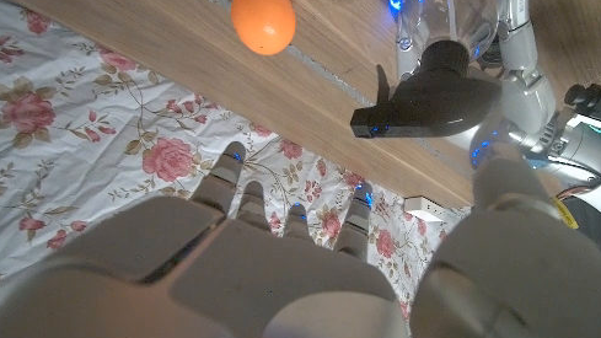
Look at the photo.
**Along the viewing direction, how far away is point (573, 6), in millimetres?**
267 mm.

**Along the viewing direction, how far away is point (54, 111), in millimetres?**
487 mm.

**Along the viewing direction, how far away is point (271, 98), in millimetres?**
557 mm.

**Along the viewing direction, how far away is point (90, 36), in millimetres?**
513 mm.

